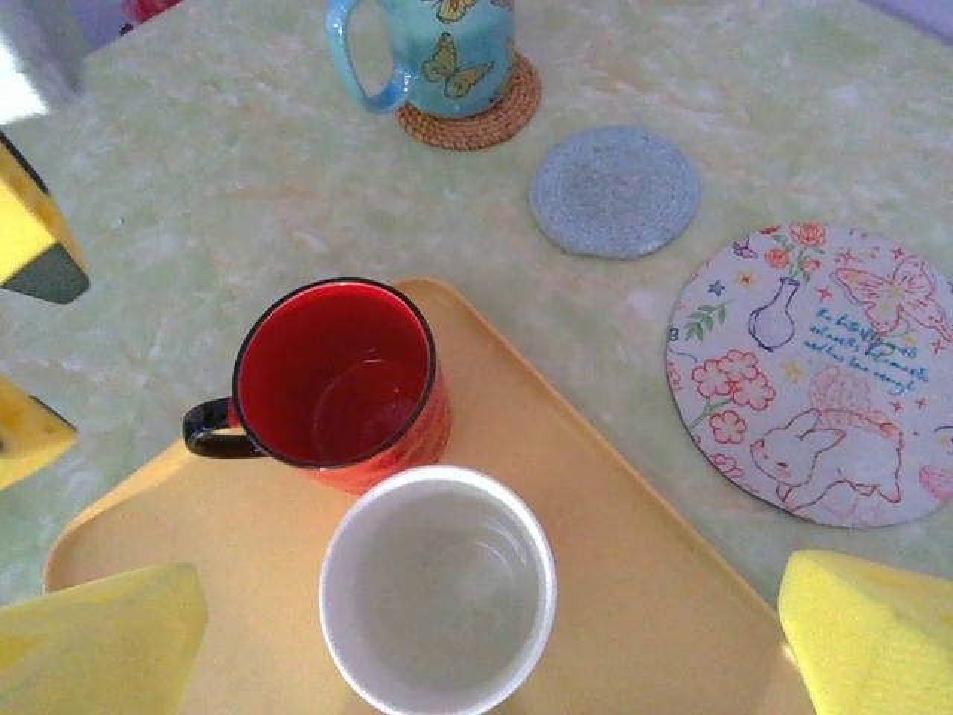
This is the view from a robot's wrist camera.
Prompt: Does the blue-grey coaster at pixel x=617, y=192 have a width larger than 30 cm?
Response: No

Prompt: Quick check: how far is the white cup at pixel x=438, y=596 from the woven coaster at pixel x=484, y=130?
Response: 30.3 cm

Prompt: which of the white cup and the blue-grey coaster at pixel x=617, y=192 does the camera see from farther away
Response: The blue-grey coaster

